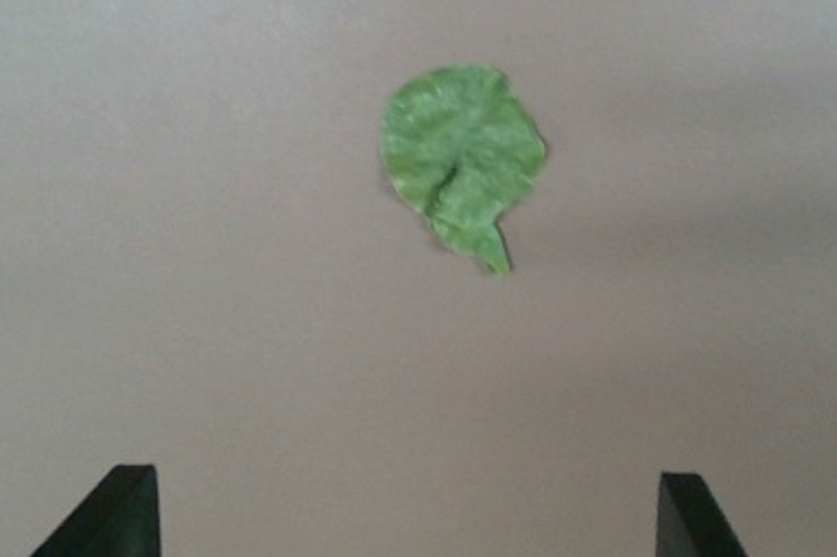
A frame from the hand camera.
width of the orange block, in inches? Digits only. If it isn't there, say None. None
